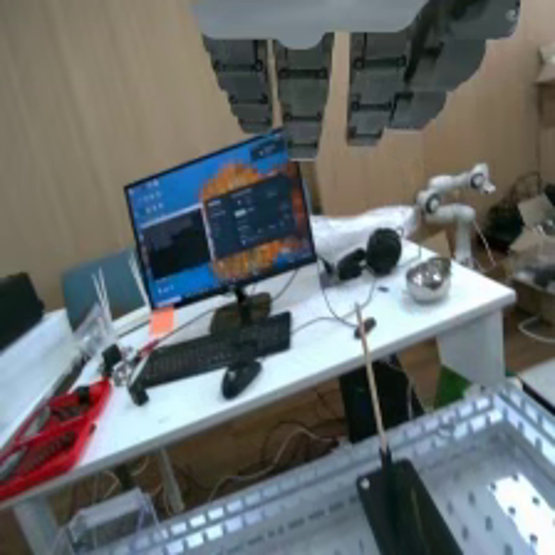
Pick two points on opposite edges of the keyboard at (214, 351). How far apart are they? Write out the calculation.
Real size: about 43.2 cm
Opposite edges: (141, 372), (289, 330)
Size in the image = sqrt((289 - 141)^2 + (372 - 330)^2) = 154 px
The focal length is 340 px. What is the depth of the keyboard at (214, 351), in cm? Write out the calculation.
Depth = focal length * real size / size in the image = 340 * 43.2 / 154 = 95.4 cm
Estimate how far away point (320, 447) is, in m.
1.678
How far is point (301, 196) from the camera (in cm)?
103.8
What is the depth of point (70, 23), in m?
2.417
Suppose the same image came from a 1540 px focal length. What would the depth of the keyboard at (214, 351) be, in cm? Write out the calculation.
Depth = focal length * real size / size in the image = 1540 * 43.2 / 154 = 432.0 cm
